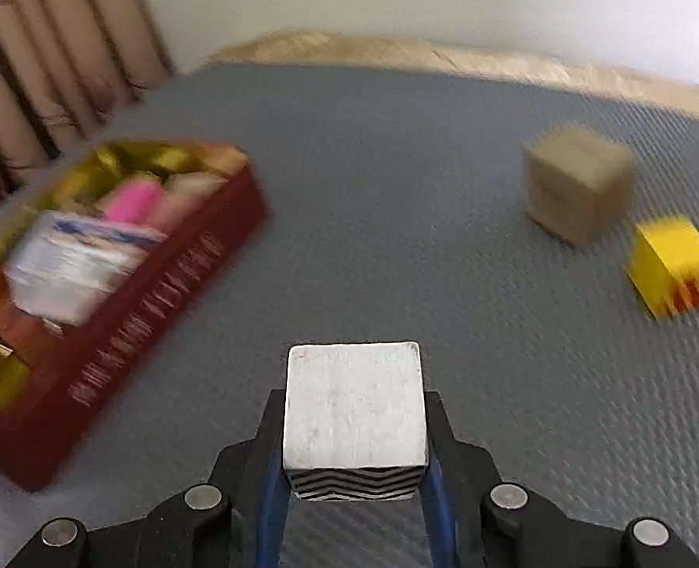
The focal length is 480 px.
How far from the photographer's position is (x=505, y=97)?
1.191ft

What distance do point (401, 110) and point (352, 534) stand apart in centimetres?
32.5

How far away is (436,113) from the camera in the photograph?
362mm

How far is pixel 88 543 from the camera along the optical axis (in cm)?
6.6

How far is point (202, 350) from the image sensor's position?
250 millimetres

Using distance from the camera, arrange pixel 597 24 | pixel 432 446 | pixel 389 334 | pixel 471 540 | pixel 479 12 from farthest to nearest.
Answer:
pixel 479 12
pixel 597 24
pixel 389 334
pixel 432 446
pixel 471 540

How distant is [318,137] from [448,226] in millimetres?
161

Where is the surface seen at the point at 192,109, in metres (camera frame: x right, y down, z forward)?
(-0.180, -0.200, 0.504)

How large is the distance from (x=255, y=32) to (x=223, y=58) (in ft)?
0.239

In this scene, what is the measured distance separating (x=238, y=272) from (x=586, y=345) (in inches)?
7.89

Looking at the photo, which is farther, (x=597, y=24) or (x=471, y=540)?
(x=597, y=24)

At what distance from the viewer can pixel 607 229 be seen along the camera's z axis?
23.8 cm

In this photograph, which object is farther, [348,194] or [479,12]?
[479,12]

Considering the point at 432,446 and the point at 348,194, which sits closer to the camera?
the point at 432,446

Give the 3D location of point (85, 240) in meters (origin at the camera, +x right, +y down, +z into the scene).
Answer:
(-0.162, -0.027, 0.263)

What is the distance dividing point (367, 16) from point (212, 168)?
0.345 meters

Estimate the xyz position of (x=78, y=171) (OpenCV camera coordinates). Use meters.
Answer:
(-0.229, -0.095, 0.353)

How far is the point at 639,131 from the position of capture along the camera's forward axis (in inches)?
11.95

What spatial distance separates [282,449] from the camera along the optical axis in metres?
0.094

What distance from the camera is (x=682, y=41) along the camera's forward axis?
1.006 ft

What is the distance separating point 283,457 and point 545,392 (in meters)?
0.138

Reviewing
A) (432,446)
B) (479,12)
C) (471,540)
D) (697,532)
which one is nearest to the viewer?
(471,540)

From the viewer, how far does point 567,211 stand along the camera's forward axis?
0.763 feet
